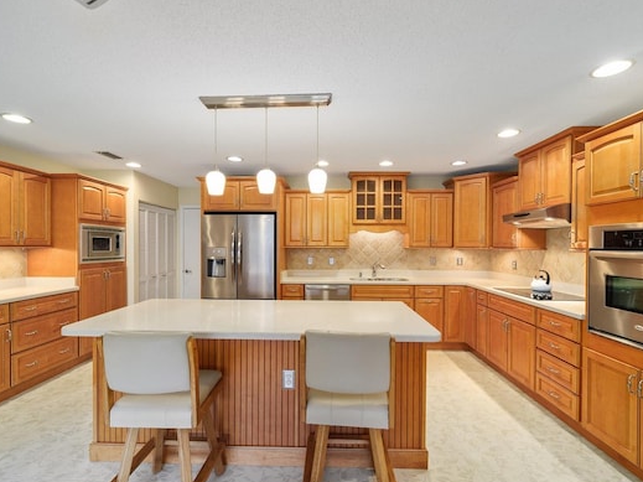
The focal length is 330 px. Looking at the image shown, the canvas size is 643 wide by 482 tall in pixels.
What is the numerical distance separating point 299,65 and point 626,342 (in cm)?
249

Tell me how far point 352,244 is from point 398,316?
287cm

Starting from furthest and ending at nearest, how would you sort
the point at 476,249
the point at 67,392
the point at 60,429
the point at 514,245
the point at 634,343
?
the point at 476,249, the point at 514,245, the point at 67,392, the point at 60,429, the point at 634,343

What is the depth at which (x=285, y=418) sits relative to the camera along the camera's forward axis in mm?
2002

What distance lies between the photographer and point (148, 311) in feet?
7.17

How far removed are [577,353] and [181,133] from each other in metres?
3.60

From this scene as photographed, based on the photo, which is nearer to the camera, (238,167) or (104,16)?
(104,16)

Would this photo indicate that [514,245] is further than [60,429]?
Yes

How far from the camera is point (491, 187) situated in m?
4.22

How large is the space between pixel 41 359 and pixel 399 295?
389 centimetres

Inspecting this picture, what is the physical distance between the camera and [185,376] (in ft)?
4.95

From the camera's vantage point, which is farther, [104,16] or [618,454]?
[618,454]

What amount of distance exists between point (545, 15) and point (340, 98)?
1.17 meters

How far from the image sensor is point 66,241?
3582mm

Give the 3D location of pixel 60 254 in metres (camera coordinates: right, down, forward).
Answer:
(-2.88, 0.15, 3.59)

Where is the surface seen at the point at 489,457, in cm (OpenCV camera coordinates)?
(109, 140, 209)

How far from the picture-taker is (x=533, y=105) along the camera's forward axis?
2.37m

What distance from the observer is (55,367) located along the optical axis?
10.7ft

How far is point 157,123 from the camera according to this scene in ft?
8.92

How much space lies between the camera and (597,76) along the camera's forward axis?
194 centimetres

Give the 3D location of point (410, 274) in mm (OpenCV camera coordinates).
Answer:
(1323, 504, 4869)

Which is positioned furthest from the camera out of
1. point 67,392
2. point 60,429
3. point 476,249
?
point 476,249

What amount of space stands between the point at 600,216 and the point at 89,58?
10.7 ft
